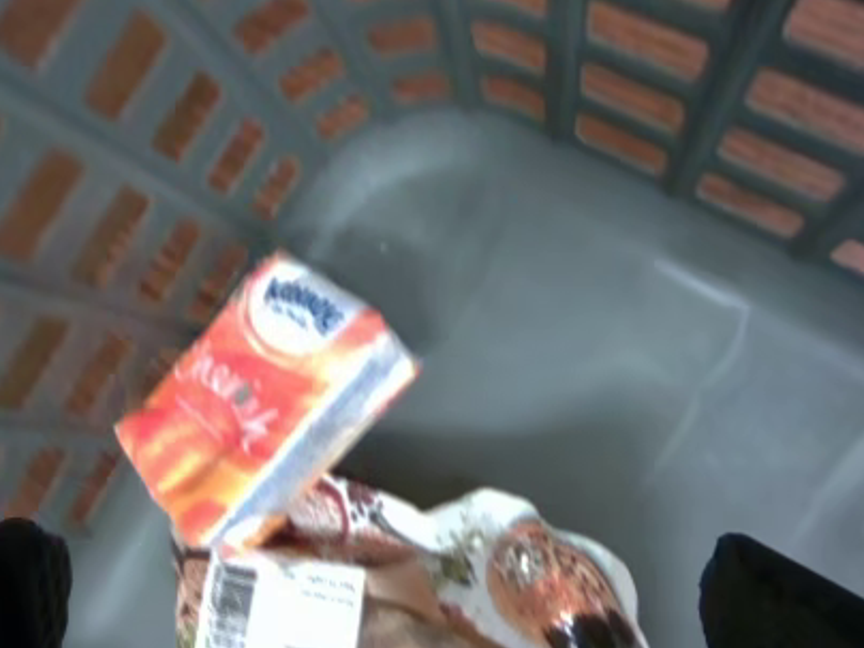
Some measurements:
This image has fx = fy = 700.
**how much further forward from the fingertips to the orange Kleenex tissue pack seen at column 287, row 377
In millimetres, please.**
I'd say 90 mm.

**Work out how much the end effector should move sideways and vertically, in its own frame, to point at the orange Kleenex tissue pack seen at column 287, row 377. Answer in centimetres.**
Shift 2.5 cm left and 2.5 cm down.

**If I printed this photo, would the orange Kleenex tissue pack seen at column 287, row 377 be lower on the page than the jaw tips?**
No.

